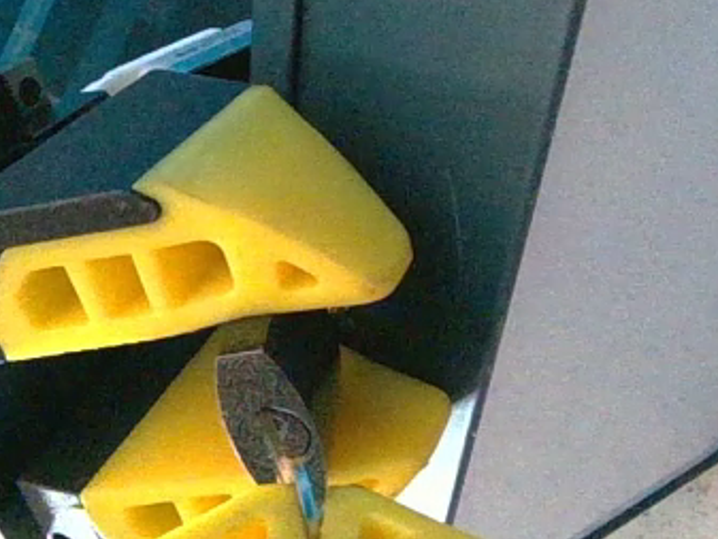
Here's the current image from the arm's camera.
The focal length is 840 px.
(1) Between the spot at pixel (77,284) and the key located at (307,495), which is nearer the lens?
Solution: The key located at (307,495) is closer.
(2) quick check: the spot at pixel (188,405) or the padlock located at (256,422) closer to cam?
Solution: It's the padlock located at (256,422).
(3) What depth would a depth sensor at the camera report for the spot at pixel (229,231) in millimetres?
Solution: About 114 mm.
